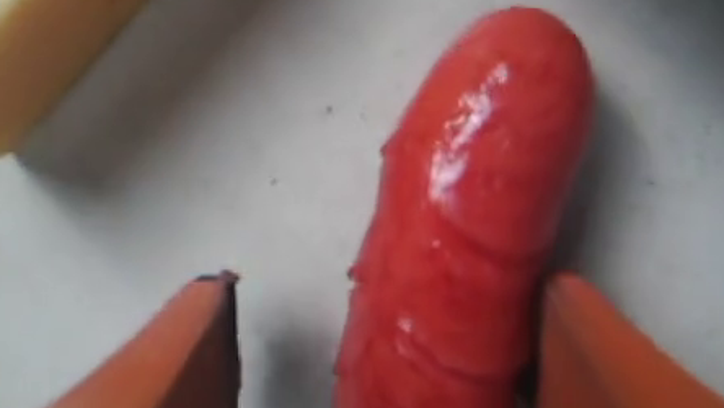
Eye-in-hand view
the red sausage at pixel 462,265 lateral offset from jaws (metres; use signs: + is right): 0.010
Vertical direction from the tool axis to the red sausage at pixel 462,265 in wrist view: up
